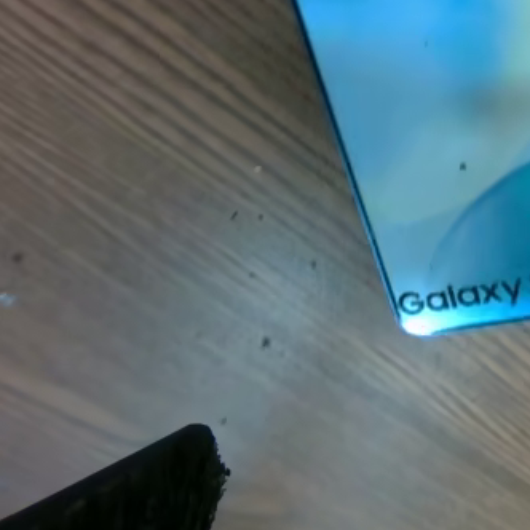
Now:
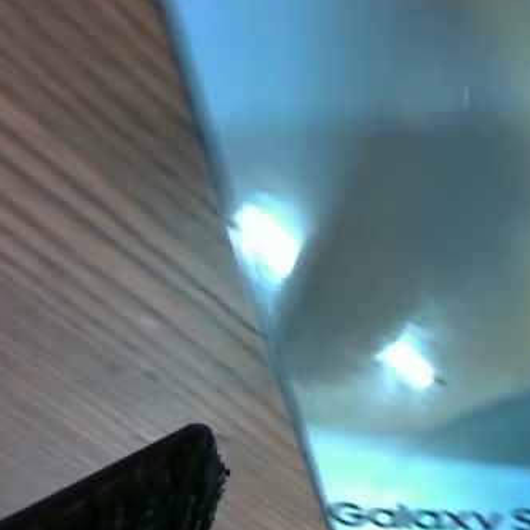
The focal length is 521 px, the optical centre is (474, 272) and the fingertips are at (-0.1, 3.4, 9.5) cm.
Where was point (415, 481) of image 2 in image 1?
[455, 263]
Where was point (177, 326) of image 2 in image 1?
[278, 172]
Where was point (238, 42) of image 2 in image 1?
out of view
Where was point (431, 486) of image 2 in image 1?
[467, 264]
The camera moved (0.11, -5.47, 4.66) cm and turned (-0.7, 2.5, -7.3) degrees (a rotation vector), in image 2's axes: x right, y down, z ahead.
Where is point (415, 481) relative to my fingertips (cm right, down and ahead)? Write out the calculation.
Match in image 1: (455, 263)
Lens distortion: small
Without the rotation = (455, 263) rotated by (0.7, -2.5, 7.3) degrees = (434, 253)
Parallax in y = 253 - 481 = -228 px
Pixels from centre = 253 - 272 = -19 px
Depth = (focal length × move down - pixels from centre × move ahead) / parallax = (521 × (-5.47) - (-19) × 4.66) / (-228) = (-2849.87 - (-88.54)) / (-228) = -2761.33 / (-228) = 12.1 cm
Right of the camera = (x - centre x) × depth / focal length = (415 - 474) × 12.1 / 521 = -1.4 cm
Down from the camera = (y - centre y) × depth / focal length = (481 - 272) × 12.1 / 521 = 4.9 cm
Offset = (right, down, depth) - fingertips = (-1.4, 4.9, 12.1) - (-0.1, 3.4, 9.5) = (-1.3, 1.5, 2.6) cm
Between the fingers? no
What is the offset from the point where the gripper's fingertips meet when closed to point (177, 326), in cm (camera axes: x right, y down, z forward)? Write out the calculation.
Match in image 1: (278, 172)
Lens distortion: small
Without the rotation = (278, 172) rotated by (0.7, -2.5, 7.3) degrees = (266, 138)
Parallax in y = 138 - 326 = -188 px
Pixels from centre = 138 - 272 = -134 px
Depth = (focal length × move down - pixels from centre × move ahead) / parallax = (521 × (-5.47) - (-134) × 4.66) / (-188) = (-2849.87 - (-624.44)) / (-188) = -2225.43 / (-188) = 11.8 cm
Right of the camera = (x - centre x) × depth / focal length = (177 - 474) × 11.8 / 521 = -6.7 cm
Down from the camera = (y - centre y) × depth / focal length = (326 - 272) × 11.8 / 521 = 1.2 cm
Offset = (right, down, depth) - fingertips = (-6.7, 1.2, 11.8) - (-0.1, 3.4, 9.5) = (-6.6, -2.2, 2.3) cm
Between the fingers? no
